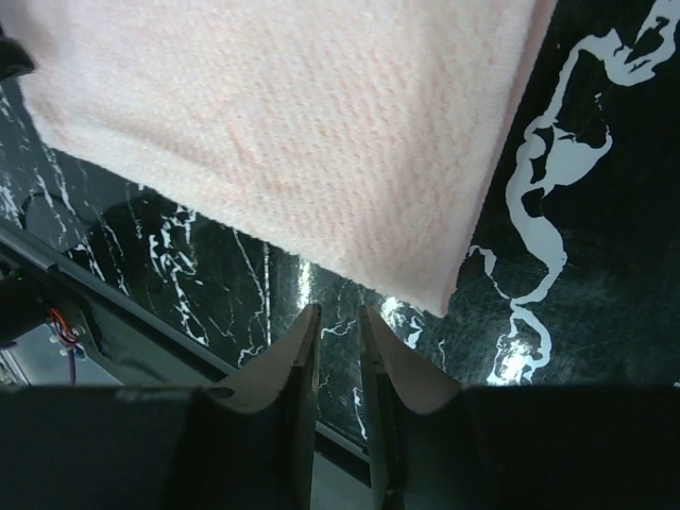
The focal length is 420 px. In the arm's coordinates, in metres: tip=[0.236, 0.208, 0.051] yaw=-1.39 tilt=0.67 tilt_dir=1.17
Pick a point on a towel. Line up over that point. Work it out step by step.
Towel: pixel (336, 130)
Where the gripper would land: (364, 291)
Offset right in the image: about -0.014 m
Offset up in the image: about 0.059 m
Image right, in the arm's axes = (cos(yaw), sin(yaw)) = (cos(-1.39), sin(-1.39)) = (0.180, -0.984)
Image up, in the arm's axes = (-sin(yaw), cos(yaw)) = (0.984, 0.180)
Move = offset right * image right + offset up * image up = -0.014 * (0.180, -0.984) + 0.059 * (0.984, 0.180) = (0.056, 0.024) m
New position = tip + move = (0.236, 0.208) + (0.056, 0.024) = (0.292, 0.232) m
Distance to move = sqrt(0.056^2 + 0.024^2) = 0.061 m
Lined up already (within 0.02 m)? 0.061 >= 0.02, so no
